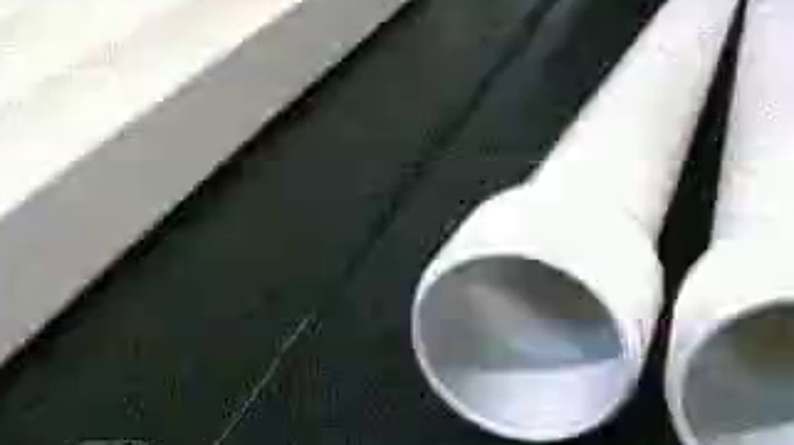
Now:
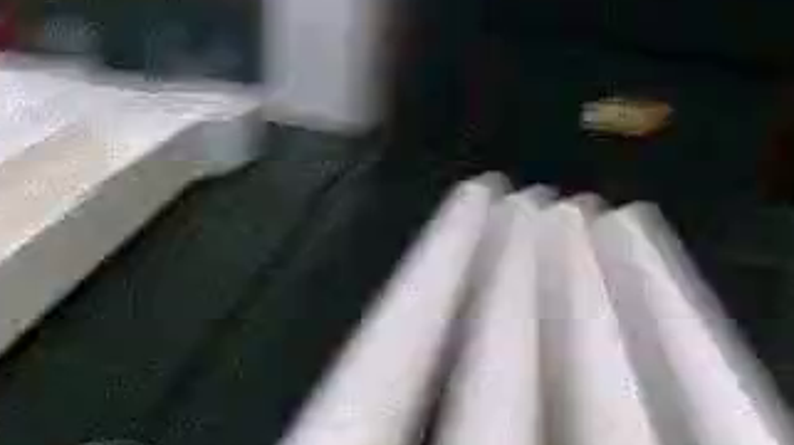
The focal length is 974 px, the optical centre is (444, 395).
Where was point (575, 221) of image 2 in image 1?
out of view
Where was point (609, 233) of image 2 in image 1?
out of view
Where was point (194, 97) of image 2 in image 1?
out of view
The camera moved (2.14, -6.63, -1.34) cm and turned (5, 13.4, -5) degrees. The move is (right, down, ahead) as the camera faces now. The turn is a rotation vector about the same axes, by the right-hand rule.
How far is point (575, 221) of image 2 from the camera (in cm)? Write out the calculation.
Same point in image 1: out of view, so can't triangulate
Estimated depth ~ 55.0 cm
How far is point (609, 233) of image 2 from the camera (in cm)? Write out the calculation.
Same point in image 1: out of view, so can't triangulate
Estimated depth ~ 54.4 cm
